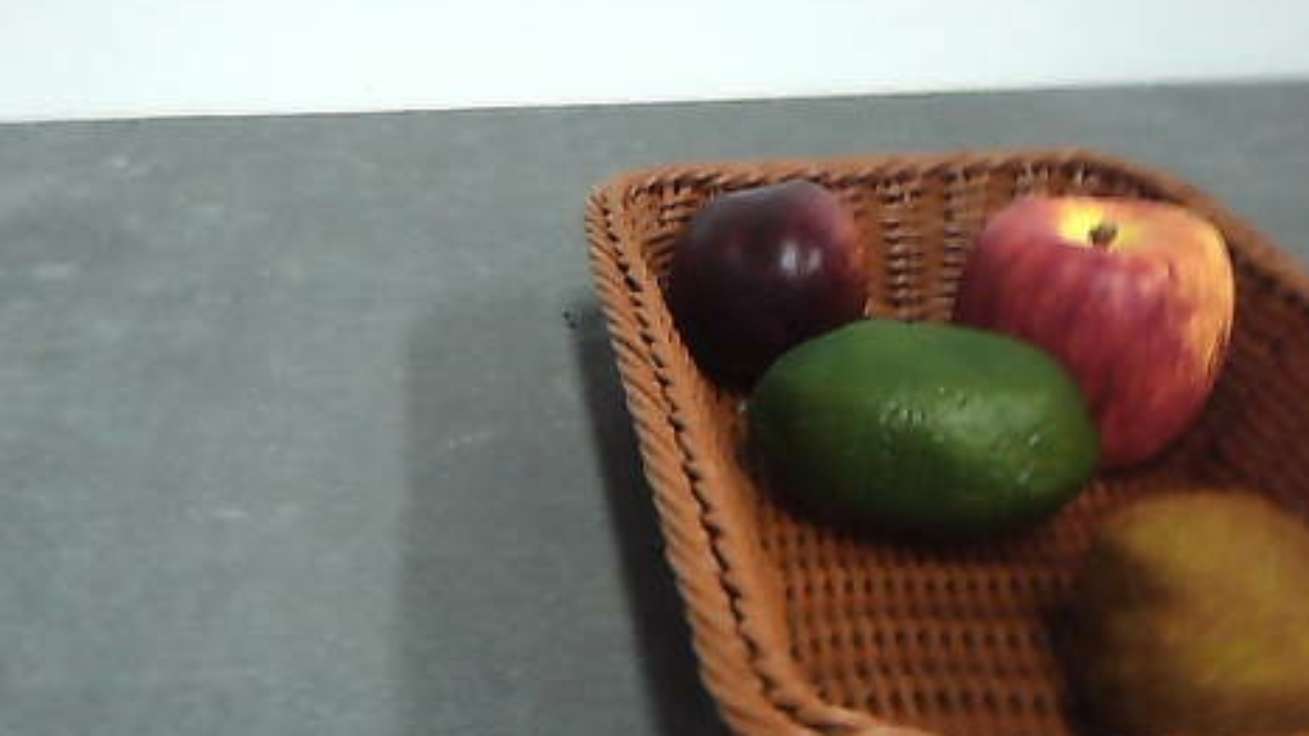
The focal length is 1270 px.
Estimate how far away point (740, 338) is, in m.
0.391
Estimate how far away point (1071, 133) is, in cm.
64.9
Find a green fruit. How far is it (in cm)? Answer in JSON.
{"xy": [894, 428], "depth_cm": 31.4}
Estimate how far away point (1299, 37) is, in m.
0.704
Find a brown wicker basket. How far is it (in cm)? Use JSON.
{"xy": [877, 672], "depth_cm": 29.8}
